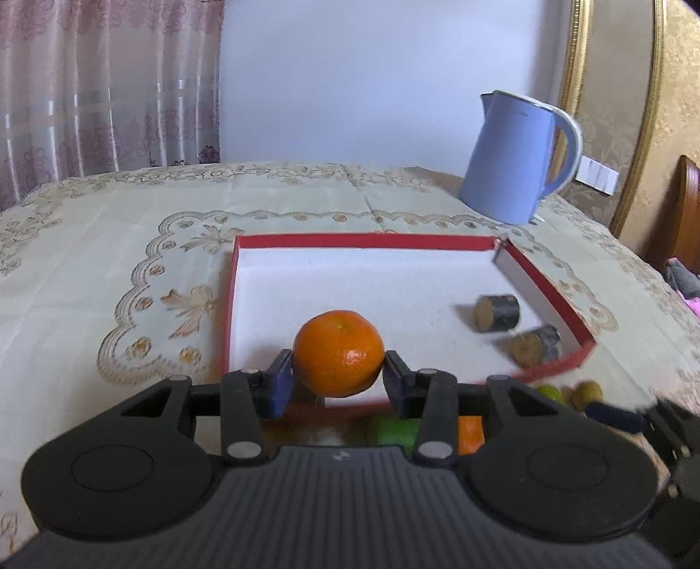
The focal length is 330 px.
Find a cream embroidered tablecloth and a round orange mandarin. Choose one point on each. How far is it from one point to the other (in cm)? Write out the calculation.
Cream embroidered tablecloth: pixel (88, 262), depth ≈ 28.7 cm
Round orange mandarin: pixel (338, 352), depth ≈ 13.2 cm
Difference across the image ≈ 28.9 cm
Depth difference = 28.7 − 13.2 = 15.5 cm
Distance = √(difference across the image² + depth difference²) = √(28.9² + 15.5²) = 32.8 cm
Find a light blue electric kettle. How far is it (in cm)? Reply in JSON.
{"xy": [519, 158], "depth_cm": 46.7}
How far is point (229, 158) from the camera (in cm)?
122.6
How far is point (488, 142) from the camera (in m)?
0.491
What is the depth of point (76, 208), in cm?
38.5
